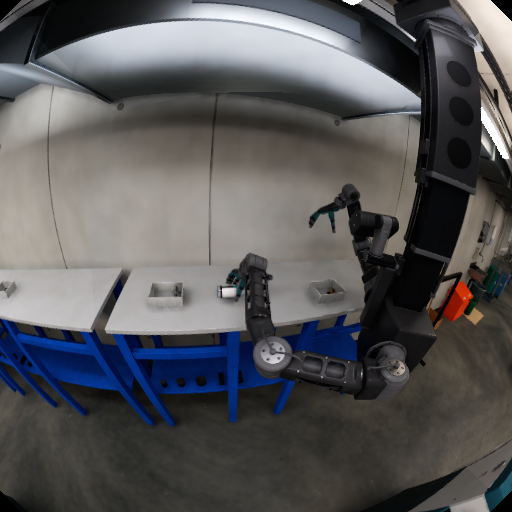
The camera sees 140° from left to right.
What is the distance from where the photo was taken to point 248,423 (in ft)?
4.121

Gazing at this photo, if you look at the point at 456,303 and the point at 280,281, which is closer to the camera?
the point at 280,281

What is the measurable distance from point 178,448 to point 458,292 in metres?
4.135

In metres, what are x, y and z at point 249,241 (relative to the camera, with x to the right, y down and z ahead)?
(-0.038, -0.085, 1.225)

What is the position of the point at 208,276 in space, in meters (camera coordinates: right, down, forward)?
(-0.247, 0.107, 1.068)

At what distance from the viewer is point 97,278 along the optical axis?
36.03 inches

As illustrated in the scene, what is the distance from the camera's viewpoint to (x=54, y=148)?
66.9 cm

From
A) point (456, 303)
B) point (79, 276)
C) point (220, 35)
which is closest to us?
point (220, 35)

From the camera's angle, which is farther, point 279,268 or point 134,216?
point 279,268

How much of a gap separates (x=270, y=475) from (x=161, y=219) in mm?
1813

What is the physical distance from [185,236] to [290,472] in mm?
1748

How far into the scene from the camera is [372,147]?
3.679 feet

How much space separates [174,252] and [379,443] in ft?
7.000

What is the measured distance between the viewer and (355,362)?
1.429 ft

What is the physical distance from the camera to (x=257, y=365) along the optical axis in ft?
1.496

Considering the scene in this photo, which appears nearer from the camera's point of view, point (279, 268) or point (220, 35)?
point (220, 35)

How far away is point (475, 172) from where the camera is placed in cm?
28.7

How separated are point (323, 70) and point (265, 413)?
6.792 ft

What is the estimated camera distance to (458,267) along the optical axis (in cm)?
224.5

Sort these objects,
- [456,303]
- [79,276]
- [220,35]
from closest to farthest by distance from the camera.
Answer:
[220,35] → [79,276] → [456,303]

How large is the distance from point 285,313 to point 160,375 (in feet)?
3.008

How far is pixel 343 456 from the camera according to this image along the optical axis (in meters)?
0.952

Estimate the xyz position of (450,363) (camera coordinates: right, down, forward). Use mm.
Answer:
(2479, 1370, 1579)
